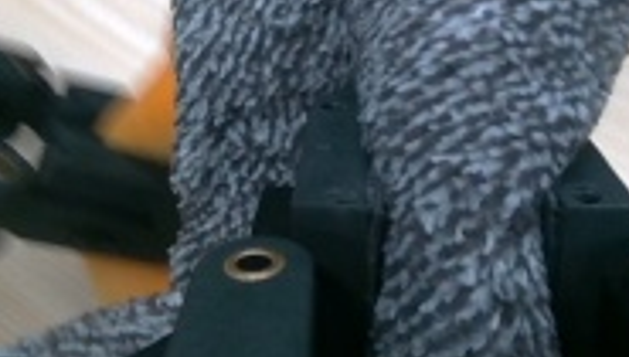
Input: The spot at (117, 147) farther than the spot at (205, 103) by in m?
Output: 0.059
Input: Compare the depth of the spot at (263, 277) and the spot at (39, 266). Which is farther?
Output: spot at (39, 266)
Input: What depth would a depth sensor at the camera report for the spot at (277, 351) in m?
Output: 0.061
Input: If you stretched a string from the spot at (39, 266) straight to the spot at (396, 117), how long would it be in m?
Output: 0.196
Input: Where along the depth axis is the spot at (355, 192), counting from the camera in m?
Output: 0.078
